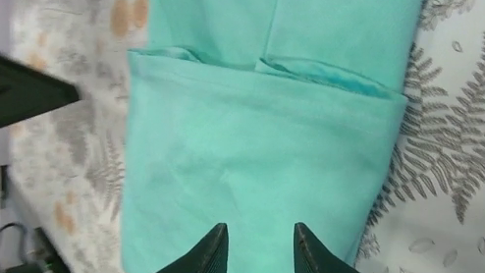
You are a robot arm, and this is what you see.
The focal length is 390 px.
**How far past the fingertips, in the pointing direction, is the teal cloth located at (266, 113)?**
Close to 8.3cm.

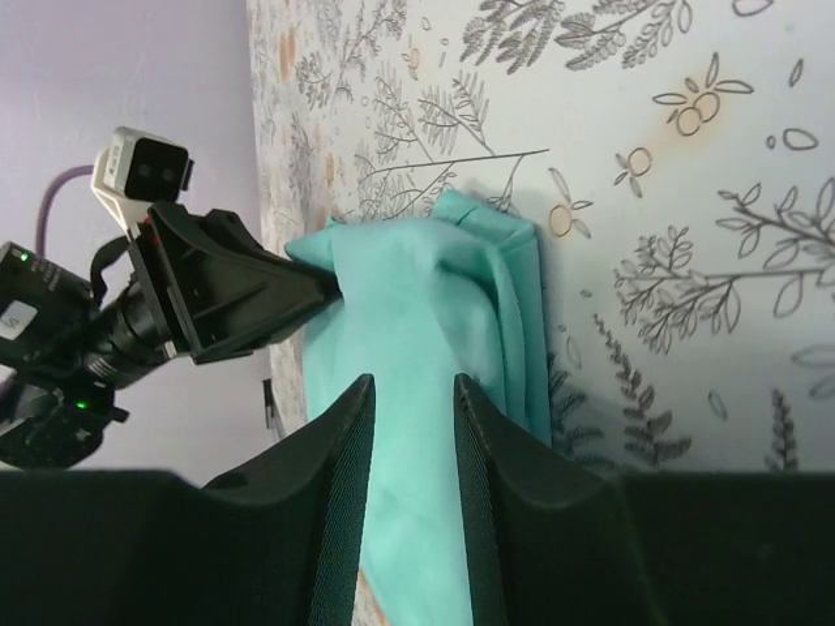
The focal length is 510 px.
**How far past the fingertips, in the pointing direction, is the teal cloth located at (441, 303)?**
Close to 1.8cm.

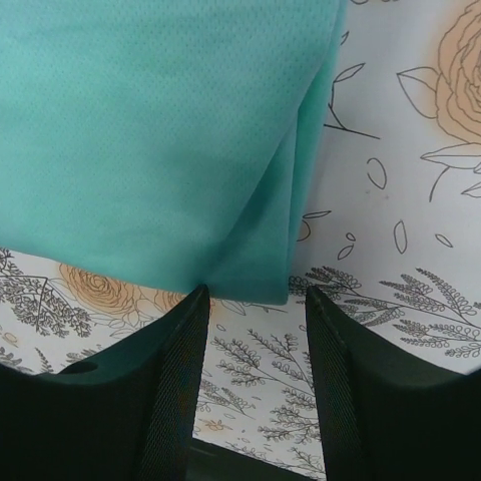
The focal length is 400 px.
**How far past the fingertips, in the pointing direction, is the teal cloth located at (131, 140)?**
Close to 1.4cm.

